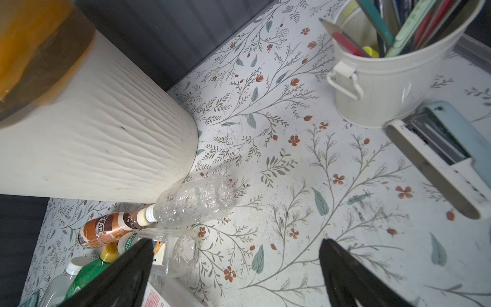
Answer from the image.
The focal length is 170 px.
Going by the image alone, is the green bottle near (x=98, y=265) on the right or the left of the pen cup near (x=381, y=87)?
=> left
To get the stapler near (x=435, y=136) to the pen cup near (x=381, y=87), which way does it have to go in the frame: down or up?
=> up
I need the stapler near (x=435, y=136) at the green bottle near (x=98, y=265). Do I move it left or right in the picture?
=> left
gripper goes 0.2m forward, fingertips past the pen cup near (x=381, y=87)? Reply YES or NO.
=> YES
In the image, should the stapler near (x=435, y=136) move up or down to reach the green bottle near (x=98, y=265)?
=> down
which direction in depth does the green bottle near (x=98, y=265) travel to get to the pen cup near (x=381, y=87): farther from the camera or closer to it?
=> closer
